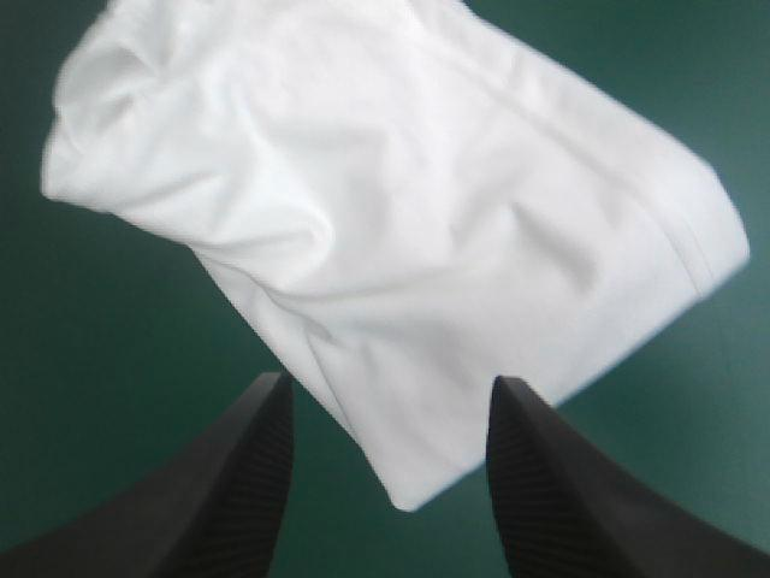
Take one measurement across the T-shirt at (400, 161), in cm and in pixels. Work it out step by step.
Actual size ≈ 17.2 cm
Endpoints: (253, 328), (511, 37)
Apparent size = √((511 − 253)² + (328 − 37)²) = 389 px
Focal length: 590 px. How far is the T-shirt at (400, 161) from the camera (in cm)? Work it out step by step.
Depth = focal length × actual size ÷ apparent size = 590 × 17.2 ÷ 389 = 26.1 cm
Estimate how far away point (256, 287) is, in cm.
28.1
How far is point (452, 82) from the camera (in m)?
0.260
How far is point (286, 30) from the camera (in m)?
0.284
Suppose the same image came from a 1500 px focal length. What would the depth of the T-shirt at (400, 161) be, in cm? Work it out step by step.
Depth = focal length × actual size ÷ apparent size = 1500 × 17.2 ÷ 389 = 66.3 cm
